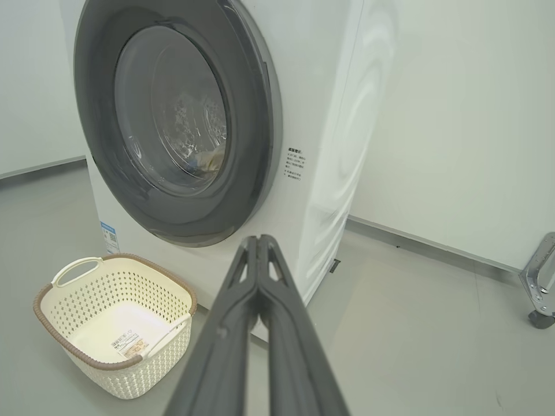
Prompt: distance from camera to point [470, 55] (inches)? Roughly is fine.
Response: 32 inches.

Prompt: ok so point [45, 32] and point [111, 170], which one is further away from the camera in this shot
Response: Point [45, 32].

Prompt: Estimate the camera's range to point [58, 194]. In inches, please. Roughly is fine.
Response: 42 inches.

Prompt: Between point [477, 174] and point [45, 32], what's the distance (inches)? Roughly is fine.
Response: 72 inches.

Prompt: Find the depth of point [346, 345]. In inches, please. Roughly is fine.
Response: 27 inches.

